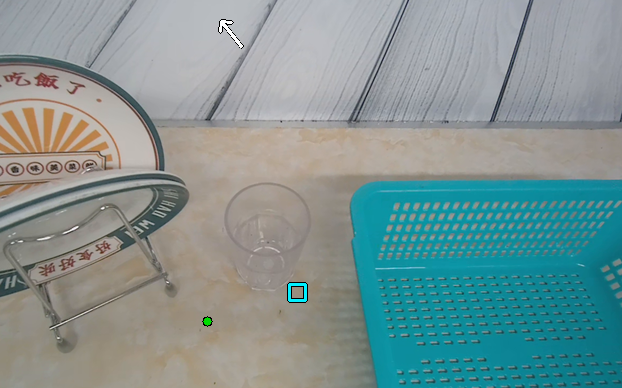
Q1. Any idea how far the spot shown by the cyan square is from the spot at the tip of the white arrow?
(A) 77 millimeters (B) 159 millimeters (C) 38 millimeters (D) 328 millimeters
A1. D

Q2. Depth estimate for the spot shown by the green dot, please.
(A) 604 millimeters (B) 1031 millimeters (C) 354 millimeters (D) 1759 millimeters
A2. C

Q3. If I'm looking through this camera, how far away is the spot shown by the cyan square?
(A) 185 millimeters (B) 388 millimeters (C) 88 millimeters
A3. B

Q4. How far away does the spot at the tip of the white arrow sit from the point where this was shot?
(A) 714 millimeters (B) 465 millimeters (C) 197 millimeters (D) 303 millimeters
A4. B

